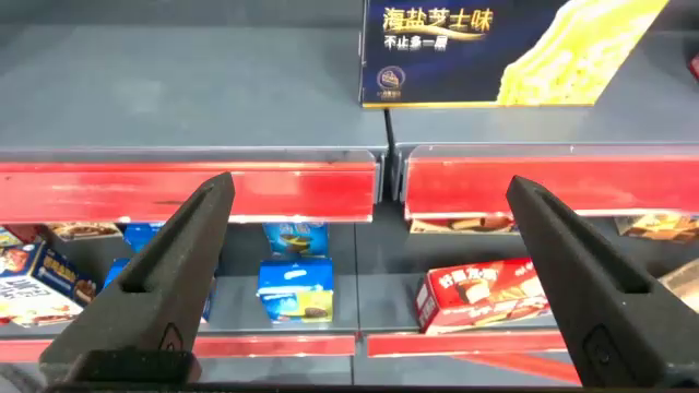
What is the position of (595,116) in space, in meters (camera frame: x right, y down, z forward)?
(0.160, -0.050, 0.227)

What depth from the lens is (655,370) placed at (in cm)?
6.4

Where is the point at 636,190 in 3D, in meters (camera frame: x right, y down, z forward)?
(0.180, -0.002, 0.219)

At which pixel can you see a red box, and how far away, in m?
(480, 295), 0.492 m

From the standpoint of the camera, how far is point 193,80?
256 mm

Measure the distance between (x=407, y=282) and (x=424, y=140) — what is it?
441 mm

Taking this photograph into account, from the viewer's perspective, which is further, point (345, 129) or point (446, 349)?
point (446, 349)

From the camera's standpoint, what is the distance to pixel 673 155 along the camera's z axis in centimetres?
21.0

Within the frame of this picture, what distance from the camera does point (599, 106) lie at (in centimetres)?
23.3

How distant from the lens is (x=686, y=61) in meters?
0.261

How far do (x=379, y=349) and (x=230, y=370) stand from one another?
0.256 meters

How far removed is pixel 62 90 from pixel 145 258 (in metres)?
0.241

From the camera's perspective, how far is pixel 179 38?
283mm

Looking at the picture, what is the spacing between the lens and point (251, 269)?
2.019 feet

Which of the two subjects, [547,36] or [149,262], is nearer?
[149,262]

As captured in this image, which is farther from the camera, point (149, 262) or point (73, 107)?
point (73, 107)

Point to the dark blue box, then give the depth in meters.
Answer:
(513, 49), 0.202 meters

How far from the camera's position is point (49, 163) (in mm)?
213

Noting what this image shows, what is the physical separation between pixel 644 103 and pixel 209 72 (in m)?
0.301
